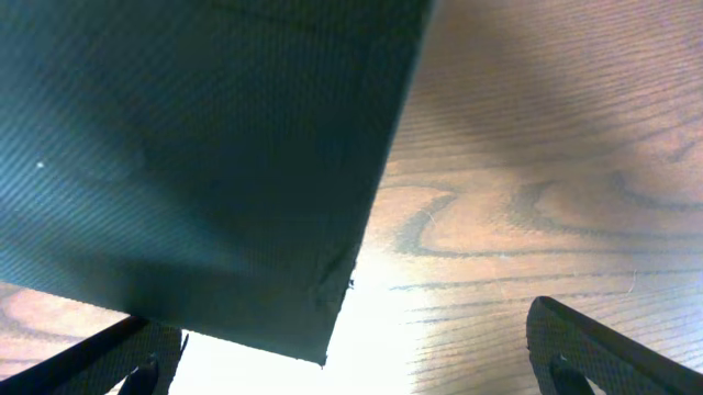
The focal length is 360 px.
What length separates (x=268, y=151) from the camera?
56 mm

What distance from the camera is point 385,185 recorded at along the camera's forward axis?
283 millimetres

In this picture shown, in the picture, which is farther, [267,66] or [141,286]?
[141,286]

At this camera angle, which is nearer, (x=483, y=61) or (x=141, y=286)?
(x=141, y=286)

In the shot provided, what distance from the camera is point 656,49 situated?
0.286 meters

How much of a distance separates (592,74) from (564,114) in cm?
4.1

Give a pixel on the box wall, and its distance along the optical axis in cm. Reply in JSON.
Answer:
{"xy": [198, 143], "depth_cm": 5.6}

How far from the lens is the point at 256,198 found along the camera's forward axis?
0.202 ft

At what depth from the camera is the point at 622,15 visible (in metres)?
0.287

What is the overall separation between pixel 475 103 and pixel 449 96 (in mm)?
21

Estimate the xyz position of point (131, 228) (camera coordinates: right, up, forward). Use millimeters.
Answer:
(-41, -6, 66)

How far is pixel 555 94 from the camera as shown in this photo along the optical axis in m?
0.285

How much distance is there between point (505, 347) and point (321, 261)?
27.0 centimetres

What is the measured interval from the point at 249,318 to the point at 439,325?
23.3 centimetres

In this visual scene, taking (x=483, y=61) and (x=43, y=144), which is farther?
(x=483, y=61)

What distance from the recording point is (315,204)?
61 millimetres

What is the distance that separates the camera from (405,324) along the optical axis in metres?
0.281

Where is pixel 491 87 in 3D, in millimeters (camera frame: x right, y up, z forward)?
(115, 88, 285)
